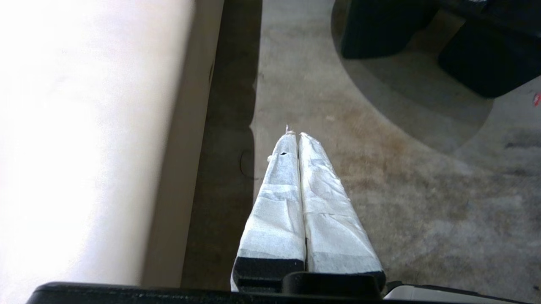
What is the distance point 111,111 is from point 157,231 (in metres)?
0.151

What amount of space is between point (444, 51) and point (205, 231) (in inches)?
39.83

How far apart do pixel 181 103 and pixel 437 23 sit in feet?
3.845

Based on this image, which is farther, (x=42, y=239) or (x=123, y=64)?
(x=123, y=64)

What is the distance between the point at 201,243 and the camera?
687 mm

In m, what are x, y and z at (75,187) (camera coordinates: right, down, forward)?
(-0.198, 0.030, 0.277)

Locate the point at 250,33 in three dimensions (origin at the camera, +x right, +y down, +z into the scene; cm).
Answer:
(-7.6, -46.2, 101.2)

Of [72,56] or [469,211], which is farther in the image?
[469,211]

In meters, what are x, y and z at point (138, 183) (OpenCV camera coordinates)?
(-0.142, 0.028, 0.294)

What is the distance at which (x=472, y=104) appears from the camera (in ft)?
3.073

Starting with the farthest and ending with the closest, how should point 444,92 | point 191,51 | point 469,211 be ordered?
point 444,92 > point 469,211 > point 191,51

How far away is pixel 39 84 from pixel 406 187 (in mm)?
836

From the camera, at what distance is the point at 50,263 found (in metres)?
0.246

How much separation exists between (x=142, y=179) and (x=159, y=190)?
0.084ft

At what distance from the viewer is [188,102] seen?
0.439 meters

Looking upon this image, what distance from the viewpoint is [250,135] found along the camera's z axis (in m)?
0.830

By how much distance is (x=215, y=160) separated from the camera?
2.577 feet

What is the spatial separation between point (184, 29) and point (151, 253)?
1.052 ft

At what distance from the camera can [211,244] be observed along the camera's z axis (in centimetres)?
68.9

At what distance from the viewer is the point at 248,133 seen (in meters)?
0.832

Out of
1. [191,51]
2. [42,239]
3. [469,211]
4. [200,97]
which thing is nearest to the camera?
[42,239]

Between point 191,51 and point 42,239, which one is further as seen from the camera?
point 191,51

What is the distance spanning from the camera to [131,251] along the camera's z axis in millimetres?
270
